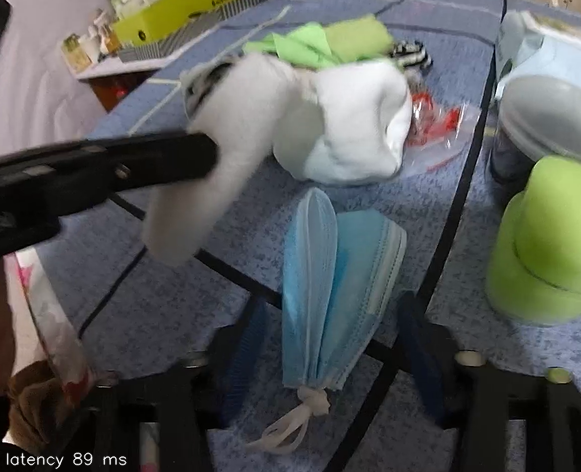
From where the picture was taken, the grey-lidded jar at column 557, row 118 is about 0.096 m away.
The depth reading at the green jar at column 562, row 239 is 0.068 m.
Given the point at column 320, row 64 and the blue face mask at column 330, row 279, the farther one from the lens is the point at column 320, row 64.
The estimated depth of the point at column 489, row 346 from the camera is 0.108 m.
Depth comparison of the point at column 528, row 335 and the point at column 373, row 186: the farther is the point at column 373, row 186.
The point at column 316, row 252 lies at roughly 0.123 m from the camera.
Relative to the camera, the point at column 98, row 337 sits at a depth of 0.162 m.
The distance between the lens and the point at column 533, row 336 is 0.102 m.
